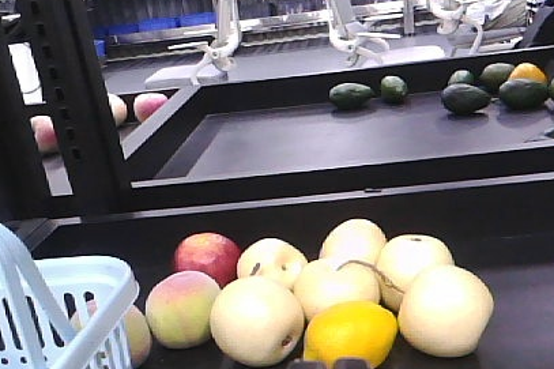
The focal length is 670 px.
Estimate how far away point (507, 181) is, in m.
0.79
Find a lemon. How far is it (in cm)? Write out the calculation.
Pixel: (351, 330)
Endpoints: (303, 336), (397, 333)
Size in pixels = sqrt((397 - 303)^2 + (336 - 333)^2) = 94 px
True size ≈ 8.2 cm
Distance from the camera = focal length * true size / size in pixels = 670 * 8.2 / 94 = 58.4 cm
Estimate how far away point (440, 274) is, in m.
0.59
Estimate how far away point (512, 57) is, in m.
1.51
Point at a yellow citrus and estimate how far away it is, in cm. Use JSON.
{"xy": [527, 71], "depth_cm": 134.8}
